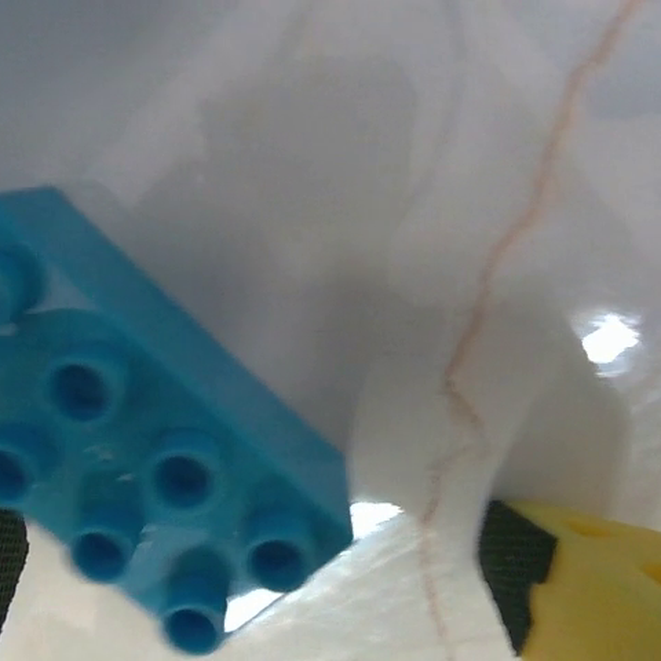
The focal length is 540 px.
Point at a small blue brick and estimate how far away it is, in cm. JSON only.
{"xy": [97, 416], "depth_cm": 6.4}
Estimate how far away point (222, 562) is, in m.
0.07
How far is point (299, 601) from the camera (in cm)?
9.7
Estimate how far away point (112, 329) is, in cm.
6.5
